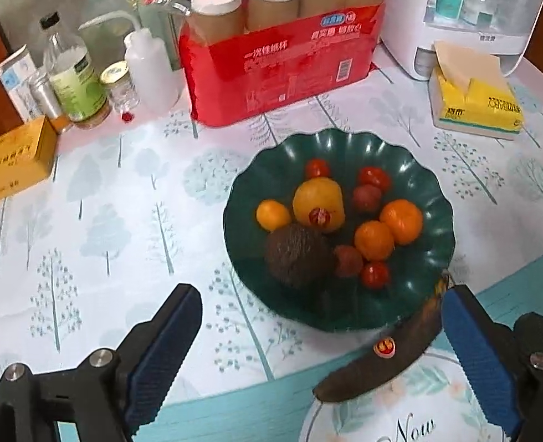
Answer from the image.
**So which is further, point x=381, y=376 or the round table at x=98, y=211?
a. point x=381, y=376
b. the round table at x=98, y=211**
b. the round table at x=98, y=211

**Estimate, in the real 3D scene, the distance from the round table at x=98, y=211 to point x=521, y=101.
a. 68.7 centimeters
b. 147.7 centimeters**
a. 68.7 centimeters

**what is distance of point x=521, y=101 to the camera
a. 45.1 centimeters
b. 22.1 centimeters
c. 10.8 centimeters**
a. 45.1 centimeters

**From point x=469, y=280, how far is point x=482, y=46?
a. 35.7 centimeters
b. 67.2 centimeters
c. 10.1 centimeters
d. 19.0 centimeters**
a. 35.7 centimeters

**Relative to the camera, is point x=146, y=151 nearer than point x=469, y=280?
a. Yes
b. No**
b. No

**Judging from the image, how far is point x=344, y=163 from point x=381, y=376?
a. 40.5 centimeters
b. 24.5 centimeters**
b. 24.5 centimeters

**i need the depth for point x=63, y=268
a. 25.6 centimeters
b. 35.9 centimeters**
b. 35.9 centimeters

**What depth does the camera see point x=344, y=163 at?
a. 39.4 centimeters
b. 83.5 centimeters
c. 18.6 centimeters
d. 8.8 centimeters**
a. 39.4 centimeters

